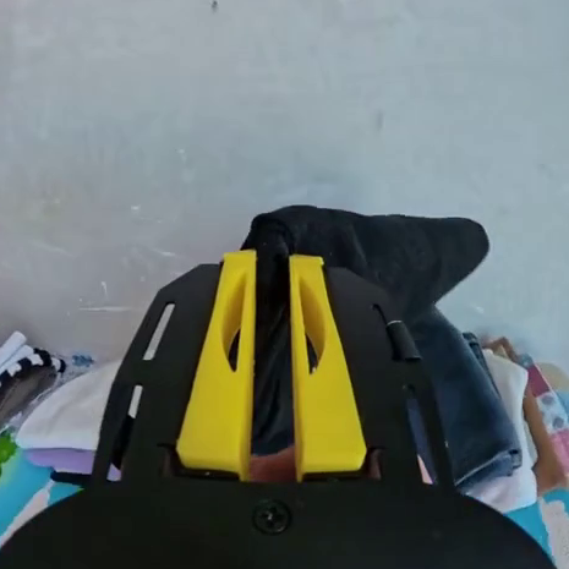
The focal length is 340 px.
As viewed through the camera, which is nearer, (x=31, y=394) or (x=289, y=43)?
(x=289, y=43)

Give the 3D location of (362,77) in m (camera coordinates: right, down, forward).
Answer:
(0.123, -0.314, 0.460)

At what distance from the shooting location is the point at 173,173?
0.578 meters

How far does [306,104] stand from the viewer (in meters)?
0.492

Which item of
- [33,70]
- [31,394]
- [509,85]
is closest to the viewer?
[509,85]

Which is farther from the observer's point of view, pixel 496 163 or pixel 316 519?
pixel 496 163

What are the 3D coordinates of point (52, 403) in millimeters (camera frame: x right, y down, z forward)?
(-436, 235, 546)

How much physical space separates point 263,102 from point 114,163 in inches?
12.51

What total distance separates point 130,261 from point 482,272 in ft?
2.250

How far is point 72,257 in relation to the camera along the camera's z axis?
0.702 meters

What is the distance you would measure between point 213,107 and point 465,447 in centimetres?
58.5

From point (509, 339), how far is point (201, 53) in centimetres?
77.5

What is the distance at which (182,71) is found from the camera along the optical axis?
1.629 ft

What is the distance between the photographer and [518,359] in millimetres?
535

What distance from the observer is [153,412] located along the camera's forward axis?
67mm

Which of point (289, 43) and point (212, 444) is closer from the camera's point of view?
point (212, 444)

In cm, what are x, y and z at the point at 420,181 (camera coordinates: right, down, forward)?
(22.0, -16.2, 51.3)

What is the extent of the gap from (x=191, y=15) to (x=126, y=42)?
0.447 feet

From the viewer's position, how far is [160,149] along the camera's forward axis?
563 millimetres

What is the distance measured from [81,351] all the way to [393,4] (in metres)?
1.026

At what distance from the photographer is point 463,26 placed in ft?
1.299

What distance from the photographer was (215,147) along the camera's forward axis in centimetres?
54.5

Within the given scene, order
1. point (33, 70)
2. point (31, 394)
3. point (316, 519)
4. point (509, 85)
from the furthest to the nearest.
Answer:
point (31, 394) > point (33, 70) > point (509, 85) > point (316, 519)
